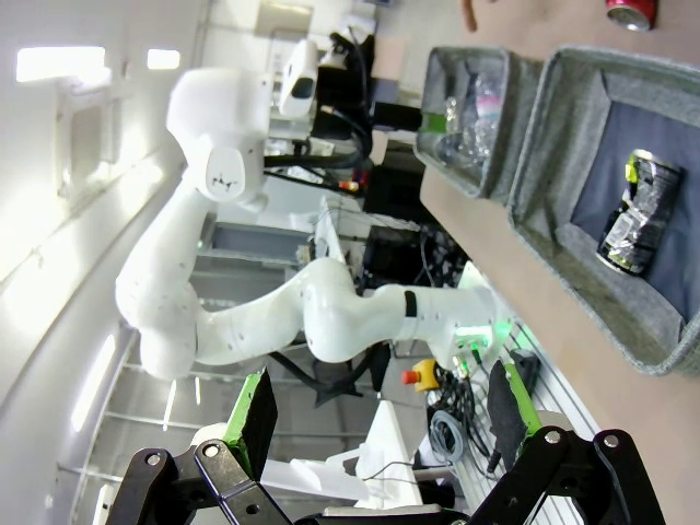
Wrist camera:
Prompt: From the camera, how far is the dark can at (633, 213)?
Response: The range from the camera to the dark can at (633, 213) is 0.289 m.

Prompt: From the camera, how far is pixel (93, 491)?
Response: The range from the camera to pixel (93, 491) is 2.000 m.

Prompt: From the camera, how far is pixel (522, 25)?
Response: The range from the camera to pixel (522, 25) is 0.519 m.

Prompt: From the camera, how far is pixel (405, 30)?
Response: The range from the camera to pixel (405, 30) is 3.170 m.

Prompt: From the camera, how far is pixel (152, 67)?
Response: The range from the camera to pixel (152, 67) is 2.970 m.

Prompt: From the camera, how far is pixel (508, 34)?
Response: The range from the camera to pixel (508, 34) is 0.560 m.

